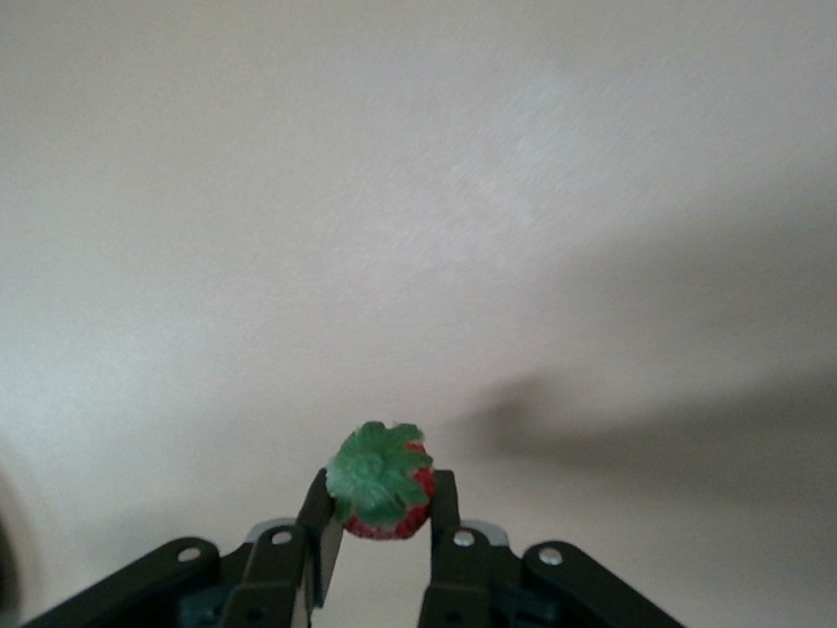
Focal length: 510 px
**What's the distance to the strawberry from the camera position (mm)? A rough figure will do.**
137 millimeters

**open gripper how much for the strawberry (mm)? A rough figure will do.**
30 millimeters

